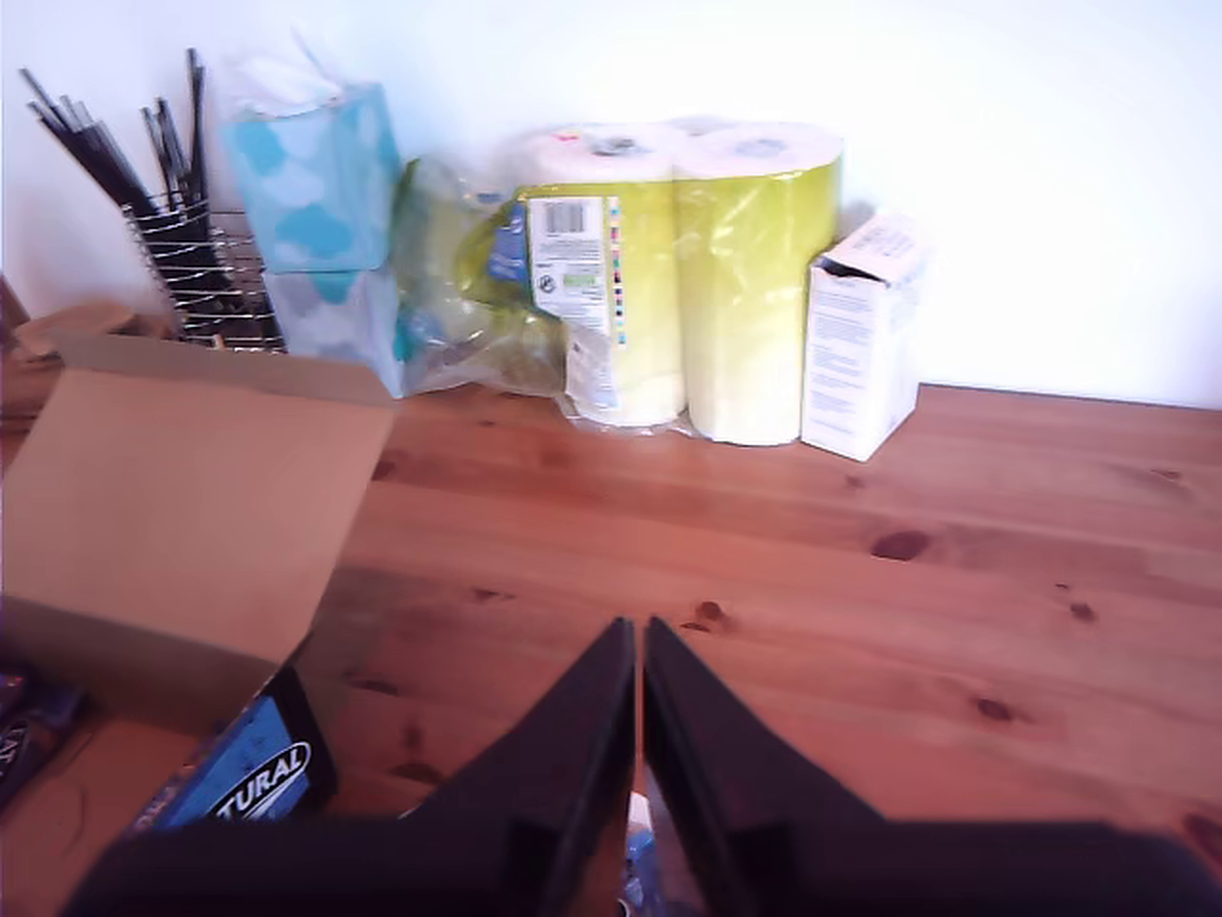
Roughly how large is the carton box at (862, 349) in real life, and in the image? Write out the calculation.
Real span ≈ 17.4 cm
Edge pixels: (855, 459), (872, 220)
Span in pixels = √((872 - 855)² + (459 - 220)²) = 240 px
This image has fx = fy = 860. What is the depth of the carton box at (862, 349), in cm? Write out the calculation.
Depth = focal length × real span / span in pixels = 860 × 17.4 / 240 = 62.3 cm
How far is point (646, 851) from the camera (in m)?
0.381
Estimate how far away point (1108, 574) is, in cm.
53.8
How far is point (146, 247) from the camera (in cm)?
81.1
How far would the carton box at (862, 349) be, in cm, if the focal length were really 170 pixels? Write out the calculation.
Depth = focal length × real span / span in pixels = 170 × 17.4 / 240 = 12.3 cm
